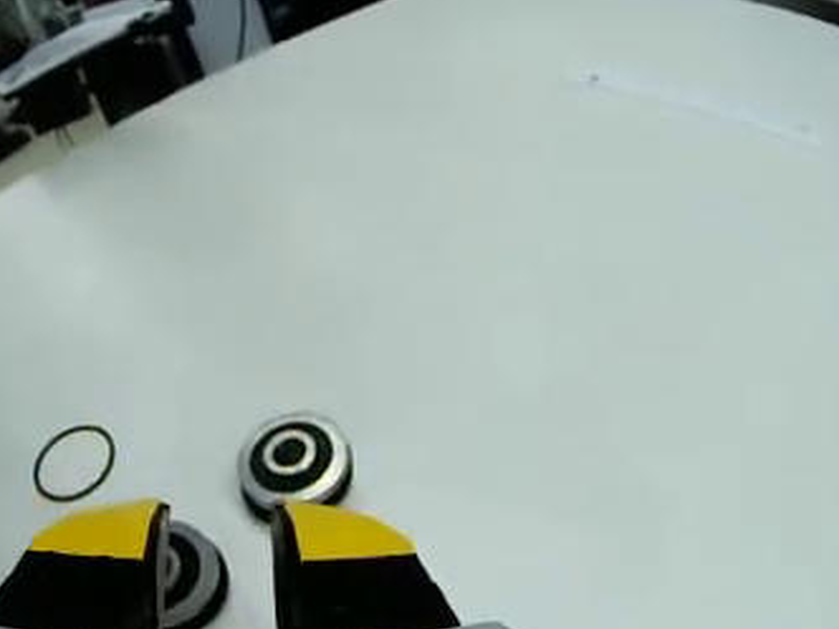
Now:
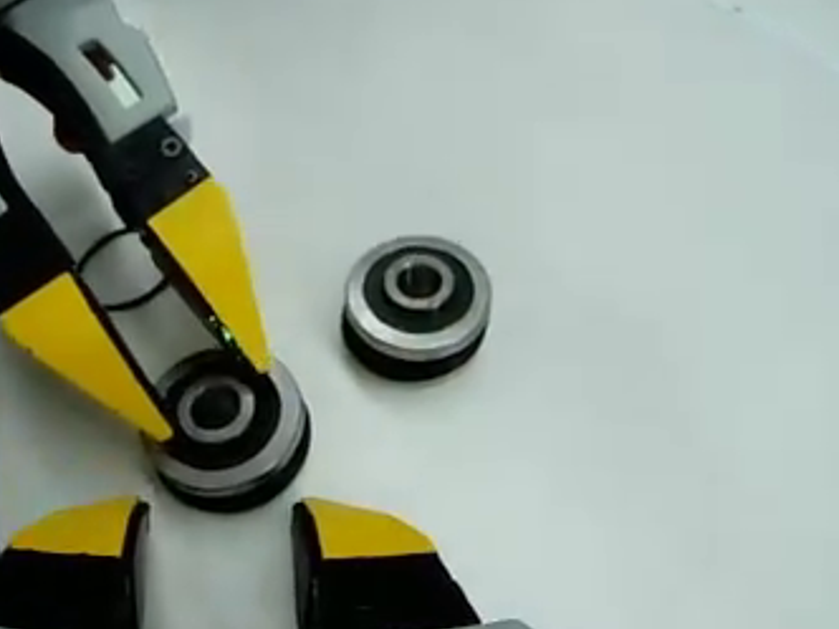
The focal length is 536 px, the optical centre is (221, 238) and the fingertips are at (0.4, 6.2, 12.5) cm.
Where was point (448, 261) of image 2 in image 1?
[311, 431]
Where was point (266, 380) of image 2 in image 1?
[186, 542]
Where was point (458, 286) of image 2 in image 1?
[320, 449]
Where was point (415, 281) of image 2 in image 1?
[287, 452]
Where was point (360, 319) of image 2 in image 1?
[250, 488]
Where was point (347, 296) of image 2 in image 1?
[240, 470]
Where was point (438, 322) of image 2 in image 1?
[309, 479]
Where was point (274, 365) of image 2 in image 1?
[189, 530]
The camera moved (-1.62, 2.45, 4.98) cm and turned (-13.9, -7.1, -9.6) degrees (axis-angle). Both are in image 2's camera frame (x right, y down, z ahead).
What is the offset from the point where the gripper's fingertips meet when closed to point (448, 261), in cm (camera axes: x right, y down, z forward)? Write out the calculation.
Match in image 1: (311, 431)
Lens distortion: too large to triangulate
Depth ~ 14.3 cm
Right of the camera ~ 6.5 cm
Down from the camera ~ 0.6 cm
From the fingertips = (right, down, depth) - fingertips = (6.5, 0.6, 14.3) - (0.4, 6.2, 12.5) = (6.1, -5.6, 1.8) cm
Between the fingers? no
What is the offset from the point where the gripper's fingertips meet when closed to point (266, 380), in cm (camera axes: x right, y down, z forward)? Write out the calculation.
Match in image 1: (186, 542)
Lens distortion: too large to triangulate
Depth ~ 13.1 cm
Right of the camera = (x - centre x) * depth / focal length = (266 - 221) * 13.1 / 536 = 1.1 cm
Down from the camera = (y - centre y) * depth / focal length = (380 - 238) * 13.1 / 536 = 3.5 cm
From the fingertips = (right, down, depth) - fingertips = (1.1, 3.5, 13.1) - (0.4, 6.2, 12.5) = (0.7, -2.7, 0.6) cm
Between the fingers? no
